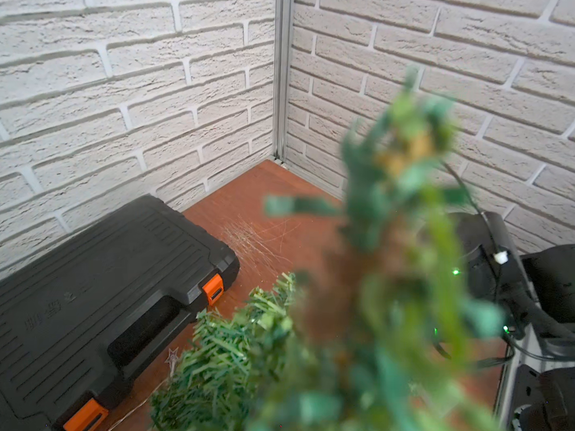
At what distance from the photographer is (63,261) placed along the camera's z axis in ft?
1.560

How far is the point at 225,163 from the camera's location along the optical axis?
776mm

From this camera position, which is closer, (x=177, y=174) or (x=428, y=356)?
(x=428, y=356)

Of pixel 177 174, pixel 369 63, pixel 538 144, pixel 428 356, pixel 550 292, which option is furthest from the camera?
pixel 177 174

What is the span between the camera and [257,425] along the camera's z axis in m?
0.066

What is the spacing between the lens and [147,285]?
1.490 feet

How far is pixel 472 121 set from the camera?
0.524m

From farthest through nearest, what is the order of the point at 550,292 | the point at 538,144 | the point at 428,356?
the point at 538,144, the point at 550,292, the point at 428,356

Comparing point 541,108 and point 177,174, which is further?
point 177,174

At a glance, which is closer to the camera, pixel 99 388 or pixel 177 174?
pixel 99 388

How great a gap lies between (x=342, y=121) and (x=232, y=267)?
1.500ft

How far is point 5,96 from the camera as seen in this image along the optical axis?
1.263ft

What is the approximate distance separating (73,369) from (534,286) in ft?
1.775

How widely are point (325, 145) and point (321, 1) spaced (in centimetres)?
31.9

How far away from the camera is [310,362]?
3.32 inches

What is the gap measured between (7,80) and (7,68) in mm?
16

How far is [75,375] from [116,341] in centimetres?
5.5

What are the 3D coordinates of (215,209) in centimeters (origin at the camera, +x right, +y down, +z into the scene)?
(-18.2, -1.5, 69.2)

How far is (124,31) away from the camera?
1.486 feet

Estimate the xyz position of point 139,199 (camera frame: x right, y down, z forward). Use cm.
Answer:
(-32.2, -3.4, 59.7)

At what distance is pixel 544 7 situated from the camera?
1.298 ft

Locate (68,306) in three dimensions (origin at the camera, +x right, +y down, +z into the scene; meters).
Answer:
(-0.337, 0.131, 0.423)

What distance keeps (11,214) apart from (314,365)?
23.35 inches
